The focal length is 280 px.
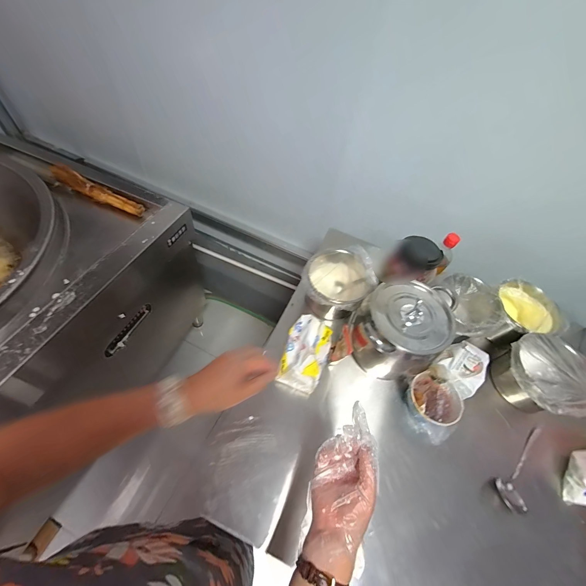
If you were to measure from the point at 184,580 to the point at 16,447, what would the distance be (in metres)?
0.233

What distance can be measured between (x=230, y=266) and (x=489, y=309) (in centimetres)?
109.5

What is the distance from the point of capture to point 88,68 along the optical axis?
1.729 metres

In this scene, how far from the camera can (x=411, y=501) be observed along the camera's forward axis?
0.546 meters

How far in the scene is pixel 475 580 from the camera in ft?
1.505

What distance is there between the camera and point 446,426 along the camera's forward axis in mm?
563

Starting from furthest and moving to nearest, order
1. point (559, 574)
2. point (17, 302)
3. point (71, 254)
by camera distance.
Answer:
point (71, 254)
point (17, 302)
point (559, 574)

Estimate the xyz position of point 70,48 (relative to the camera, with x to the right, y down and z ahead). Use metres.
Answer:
(-1.280, -1.407, 1.624)

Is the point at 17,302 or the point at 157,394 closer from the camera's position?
the point at 157,394

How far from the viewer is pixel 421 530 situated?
51.0cm

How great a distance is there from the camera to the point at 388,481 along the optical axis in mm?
584

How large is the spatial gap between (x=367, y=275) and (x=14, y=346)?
776mm

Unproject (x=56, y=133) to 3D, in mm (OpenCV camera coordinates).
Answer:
(-1618, -1093, 1930)

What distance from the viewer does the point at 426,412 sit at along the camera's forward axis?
0.553m

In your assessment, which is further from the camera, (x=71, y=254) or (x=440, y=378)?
(x=71, y=254)

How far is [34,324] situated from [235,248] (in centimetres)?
93.0

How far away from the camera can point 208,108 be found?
178.9cm

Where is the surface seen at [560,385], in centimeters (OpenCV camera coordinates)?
(52.6, 18.1, 55.4)

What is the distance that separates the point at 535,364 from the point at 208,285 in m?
1.273

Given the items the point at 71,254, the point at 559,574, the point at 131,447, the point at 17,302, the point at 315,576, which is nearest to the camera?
the point at 315,576

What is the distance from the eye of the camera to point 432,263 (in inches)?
24.29

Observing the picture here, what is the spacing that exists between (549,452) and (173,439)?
1409mm
